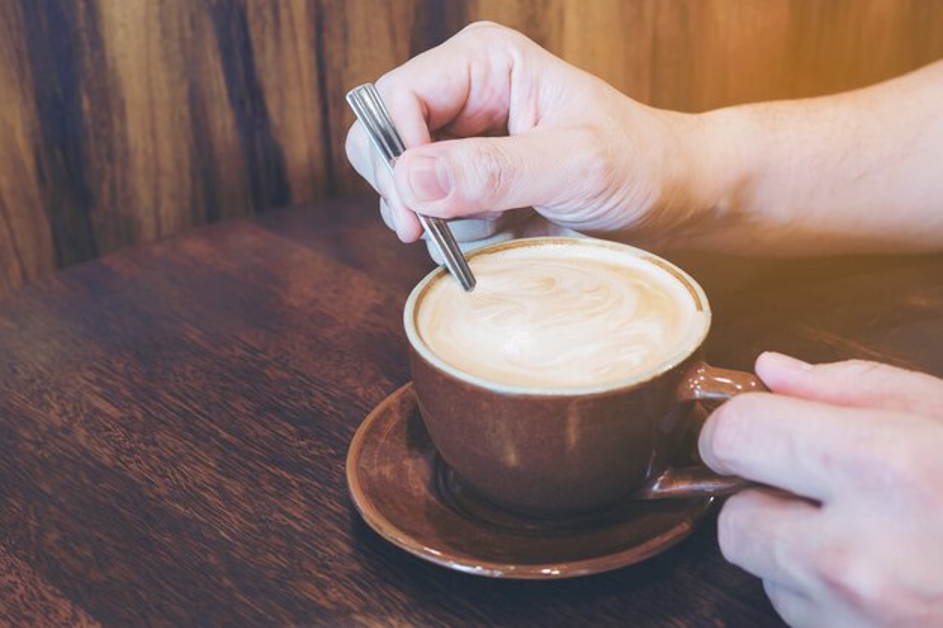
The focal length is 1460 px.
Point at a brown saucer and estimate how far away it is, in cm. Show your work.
Pixel: (479, 526)
Edge pixels: (347, 472), (663, 550)
Span in the image = sqrt((663 - 347)**2 + (550 - 472)**2) = 325 px
Real span ~ 12.0 cm
Depth = focal length * real span / span in the image = 1460 * 12.0 / 325 = 53.9 cm
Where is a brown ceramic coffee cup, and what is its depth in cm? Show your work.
Pixel: (573, 422)
Edge pixels: (422, 413), (762, 389)
Span in the image = sqrt((762 - 422)**2 + (413 - 389)**2) = 341 px
Real span ~ 12.1 cm
Depth = focal length * real span / span in the image = 1460 * 12.1 / 341 = 51.8 cm
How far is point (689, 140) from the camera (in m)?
0.72
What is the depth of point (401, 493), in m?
0.55
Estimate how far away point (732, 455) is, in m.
0.49
